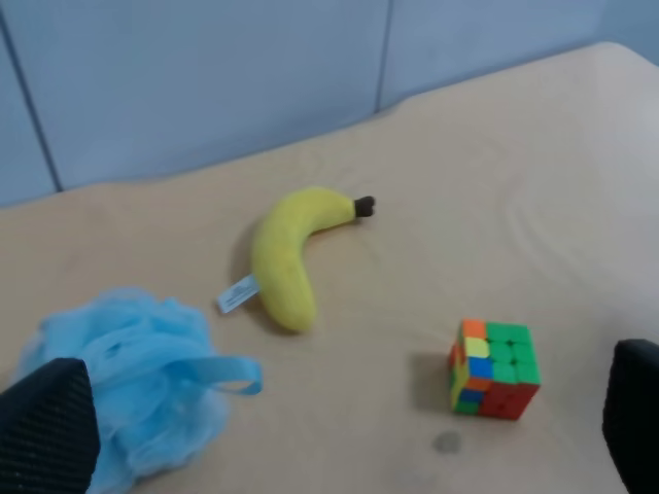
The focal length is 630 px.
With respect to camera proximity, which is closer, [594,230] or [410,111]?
[594,230]

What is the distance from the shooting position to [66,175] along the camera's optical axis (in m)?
0.642

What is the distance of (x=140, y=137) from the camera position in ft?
2.156

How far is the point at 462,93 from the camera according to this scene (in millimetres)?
833

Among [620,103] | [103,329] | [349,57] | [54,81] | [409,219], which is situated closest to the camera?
[103,329]

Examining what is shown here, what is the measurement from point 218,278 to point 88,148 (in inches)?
7.64

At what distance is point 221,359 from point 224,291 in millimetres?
191

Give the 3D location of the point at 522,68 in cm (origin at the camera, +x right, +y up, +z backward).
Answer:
(26.6, 25.3, -88.7)

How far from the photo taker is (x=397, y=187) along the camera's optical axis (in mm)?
696

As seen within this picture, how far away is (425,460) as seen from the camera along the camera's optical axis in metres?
0.487

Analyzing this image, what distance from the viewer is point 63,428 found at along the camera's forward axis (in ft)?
0.349

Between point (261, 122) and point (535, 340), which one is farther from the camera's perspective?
point (261, 122)

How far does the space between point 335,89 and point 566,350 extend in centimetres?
40.0

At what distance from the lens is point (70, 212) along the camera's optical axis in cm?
62.8

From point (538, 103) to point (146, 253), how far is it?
1.771ft

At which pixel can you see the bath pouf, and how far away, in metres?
(135,387), 0.404 metres

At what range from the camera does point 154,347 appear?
0.412 meters

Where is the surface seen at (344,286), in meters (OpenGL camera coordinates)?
(0.011, -0.036, -0.594)
